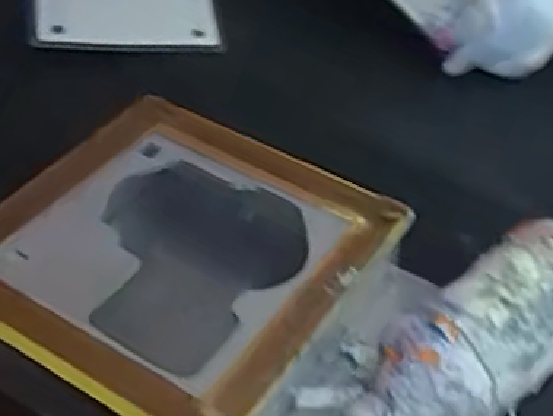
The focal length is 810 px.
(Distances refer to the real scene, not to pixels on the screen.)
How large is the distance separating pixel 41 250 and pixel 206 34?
283mm

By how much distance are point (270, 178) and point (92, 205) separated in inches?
4.27

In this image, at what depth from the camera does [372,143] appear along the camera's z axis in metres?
0.61

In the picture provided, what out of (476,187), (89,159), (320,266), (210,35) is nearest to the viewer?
(320,266)

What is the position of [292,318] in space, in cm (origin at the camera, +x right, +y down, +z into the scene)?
(0.9, 5.9, 43.6)

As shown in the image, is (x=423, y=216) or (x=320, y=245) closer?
(x=320, y=245)

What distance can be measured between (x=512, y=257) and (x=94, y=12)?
402mm

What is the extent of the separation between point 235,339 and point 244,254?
16.0cm

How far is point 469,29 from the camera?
62.3cm

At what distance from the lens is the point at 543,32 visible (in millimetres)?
605

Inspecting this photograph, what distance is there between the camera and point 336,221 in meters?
0.48

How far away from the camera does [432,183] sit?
1.906ft

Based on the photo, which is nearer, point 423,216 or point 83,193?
point 83,193

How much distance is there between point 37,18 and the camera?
2.145ft

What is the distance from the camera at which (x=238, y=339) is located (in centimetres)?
43.0

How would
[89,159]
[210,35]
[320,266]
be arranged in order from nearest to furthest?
1. [320,266]
2. [89,159]
3. [210,35]

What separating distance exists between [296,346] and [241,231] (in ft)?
0.59

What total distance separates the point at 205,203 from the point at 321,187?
0.399ft

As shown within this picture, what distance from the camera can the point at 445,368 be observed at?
40.5cm

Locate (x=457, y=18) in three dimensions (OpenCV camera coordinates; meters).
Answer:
(0.141, -0.148, 0.625)

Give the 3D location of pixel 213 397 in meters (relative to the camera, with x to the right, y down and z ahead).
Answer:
(-0.030, 0.092, 0.400)

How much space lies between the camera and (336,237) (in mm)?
474
